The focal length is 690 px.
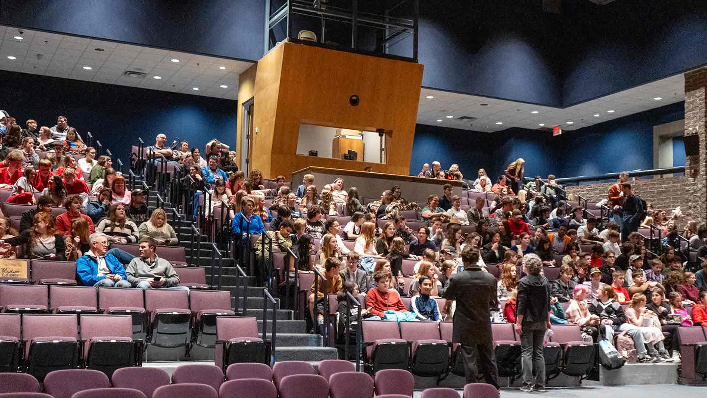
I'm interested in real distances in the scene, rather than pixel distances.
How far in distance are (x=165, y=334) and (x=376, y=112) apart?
9666 mm

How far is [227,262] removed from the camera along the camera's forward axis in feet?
29.4

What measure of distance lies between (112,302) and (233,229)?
2565 mm

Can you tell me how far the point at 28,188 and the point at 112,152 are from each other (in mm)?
8506

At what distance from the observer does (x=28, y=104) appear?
16.8 metres

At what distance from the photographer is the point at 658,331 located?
28.5ft

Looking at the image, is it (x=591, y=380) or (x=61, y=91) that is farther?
(x=61, y=91)

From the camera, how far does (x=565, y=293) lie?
941 centimetres

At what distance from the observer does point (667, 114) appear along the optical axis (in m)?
18.5

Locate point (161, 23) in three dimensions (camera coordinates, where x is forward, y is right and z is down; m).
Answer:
(14.58, -4.03, -3.69)

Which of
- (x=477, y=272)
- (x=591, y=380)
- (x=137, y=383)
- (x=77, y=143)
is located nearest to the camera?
(x=137, y=383)

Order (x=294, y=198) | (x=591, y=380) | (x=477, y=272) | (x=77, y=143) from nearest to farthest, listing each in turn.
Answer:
(x=477, y=272) < (x=591, y=380) < (x=294, y=198) < (x=77, y=143)

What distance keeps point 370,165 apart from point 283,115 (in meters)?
2.26

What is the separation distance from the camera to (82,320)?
591 cm

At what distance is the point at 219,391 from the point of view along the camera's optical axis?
4.25 metres

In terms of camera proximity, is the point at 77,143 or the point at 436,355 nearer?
the point at 436,355

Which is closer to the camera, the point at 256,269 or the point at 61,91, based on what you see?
the point at 256,269

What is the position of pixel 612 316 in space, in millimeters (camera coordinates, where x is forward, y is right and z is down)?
(8820, 3289, 1496)

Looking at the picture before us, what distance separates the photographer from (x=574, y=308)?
8609 mm

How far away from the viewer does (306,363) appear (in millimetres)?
5266

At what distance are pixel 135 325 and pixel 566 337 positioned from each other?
4736mm

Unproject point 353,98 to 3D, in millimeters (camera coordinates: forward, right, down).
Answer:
(15172, 4, -2194)

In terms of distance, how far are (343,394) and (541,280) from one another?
2910 millimetres
